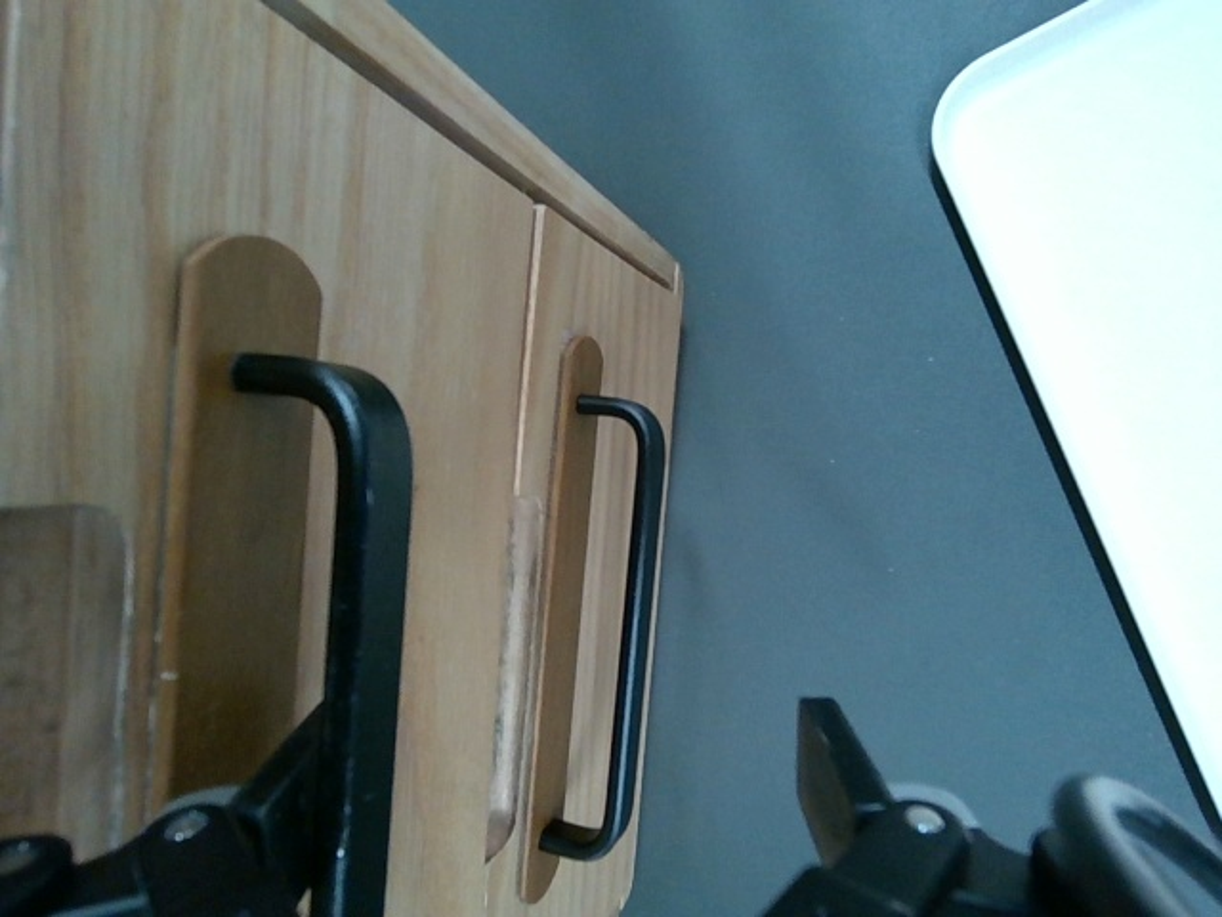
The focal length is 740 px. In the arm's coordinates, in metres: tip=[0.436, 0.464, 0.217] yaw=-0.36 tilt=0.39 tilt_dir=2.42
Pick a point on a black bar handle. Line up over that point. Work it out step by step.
Black bar handle: pixel (566, 839)
Going straight down, the gripper lands at: (773, 561)
Offset right in the picture ~ -0.054 m
Offset up in the picture ~ -0.087 m
Picture right, in the arm's axes = (cos(yaw), sin(yaw)) = (cos(-0.36), sin(-0.36)) = (0.936, -0.352)
Picture up, in the arm's axes = (-sin(yaw), cos(yaw)) = (0.352, 0.936)
Move = offset right * picture right + offset up * picture up = -0.054 * (0.936, -0.352) + (-0.087) * (0.352, 0.936) = (-0.081, -0.062) m
Goal = tip + move = (0.436, 0.464) + (-0.081, -0.062) = (0.355, 0.402) m
Length of the move = sqrt((-0.081)**2 + (-0.062)**2) = 0.102 m
Lined up before the move (within 0.02 m)? 0.102 >= 0.02, so no
